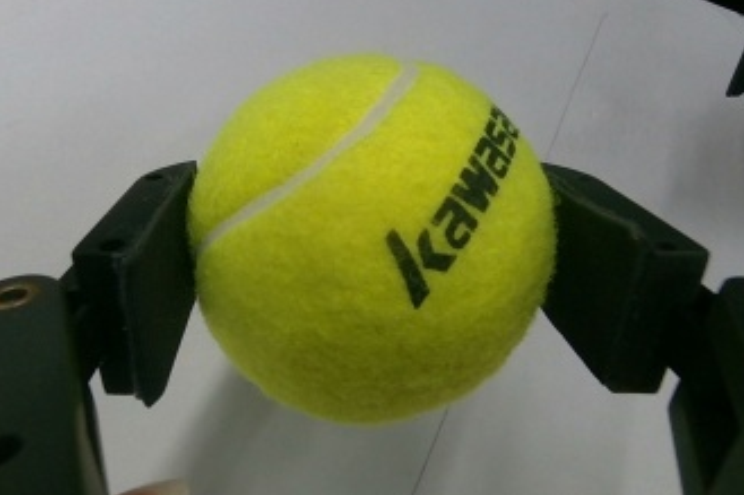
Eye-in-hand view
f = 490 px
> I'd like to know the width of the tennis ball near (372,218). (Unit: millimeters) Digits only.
64
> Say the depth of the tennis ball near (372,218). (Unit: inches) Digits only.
2.9
